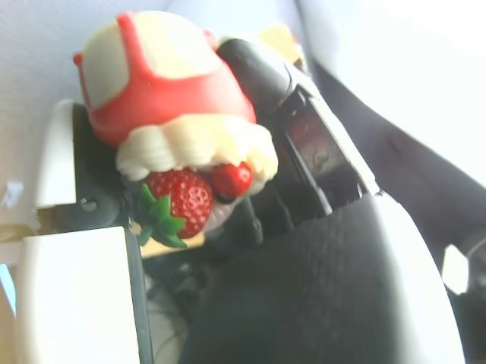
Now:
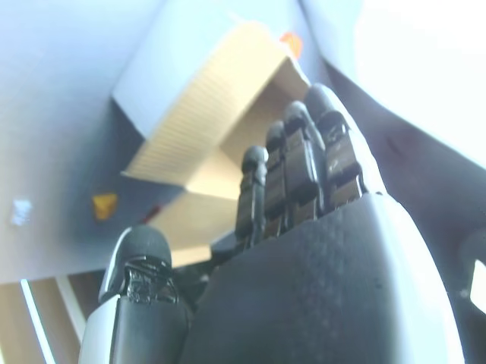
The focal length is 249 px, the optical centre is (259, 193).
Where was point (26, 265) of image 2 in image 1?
[11, 251]
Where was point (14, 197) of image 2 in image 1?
[7, 179]
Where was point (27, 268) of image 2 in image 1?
[12, 253]
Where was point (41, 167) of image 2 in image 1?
[37, 149]
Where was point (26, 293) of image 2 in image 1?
[3, 282]
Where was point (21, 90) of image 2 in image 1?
[25, 70]
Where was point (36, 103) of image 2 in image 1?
[39, 84]
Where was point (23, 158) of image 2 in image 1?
[20, 139]
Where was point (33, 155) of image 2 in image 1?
[31, 136]
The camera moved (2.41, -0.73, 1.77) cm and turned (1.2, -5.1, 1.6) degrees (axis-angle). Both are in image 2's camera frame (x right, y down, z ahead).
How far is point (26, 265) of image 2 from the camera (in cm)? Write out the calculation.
Same point in image 1: (11, 251)
Lens distortion: too large to triangulate
Depth ≈ 37.5 cm
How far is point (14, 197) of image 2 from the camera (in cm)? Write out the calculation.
Same point in image 1: (7, 179)
Lens distortion: too large to triangulate
Depth ≈ 29.2 cm
